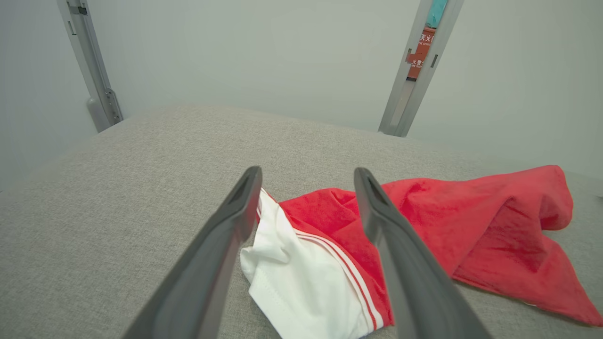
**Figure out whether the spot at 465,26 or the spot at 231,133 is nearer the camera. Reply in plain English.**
Of the spot at 231,133 and the spot at 465,26, the camera is closer to the spot at 231,133.

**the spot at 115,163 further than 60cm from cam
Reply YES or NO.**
NO

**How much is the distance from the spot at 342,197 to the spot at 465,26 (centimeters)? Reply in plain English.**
The distance of the spot at 342,197 from the spot at 465,26 is about 63.0cm.

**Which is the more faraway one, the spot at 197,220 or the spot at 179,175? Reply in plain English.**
For the spot at 197,220 versus the spot at 179,175, the deeper object is the spot at 179,175.

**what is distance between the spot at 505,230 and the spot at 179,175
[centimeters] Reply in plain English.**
From the spot at 505,230 to the spot at 179,175 it is 35.9cm.

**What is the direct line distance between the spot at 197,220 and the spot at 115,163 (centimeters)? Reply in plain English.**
The segment joining the spot at 197,220 and the spot at 115,163 has a length of 16.3cm.

